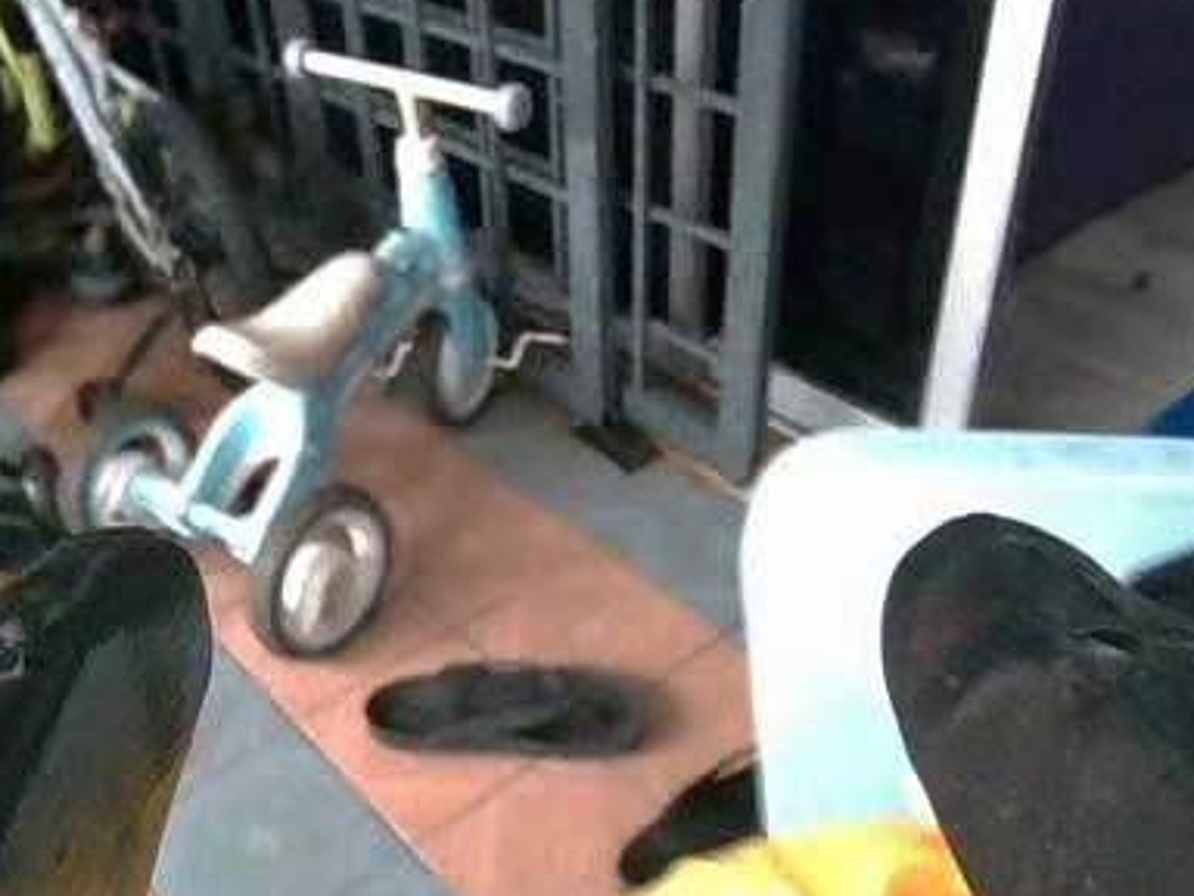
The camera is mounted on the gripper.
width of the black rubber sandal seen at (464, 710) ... 0.073 meters
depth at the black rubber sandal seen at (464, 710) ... 1.077 meters
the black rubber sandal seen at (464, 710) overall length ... 0.238 meters
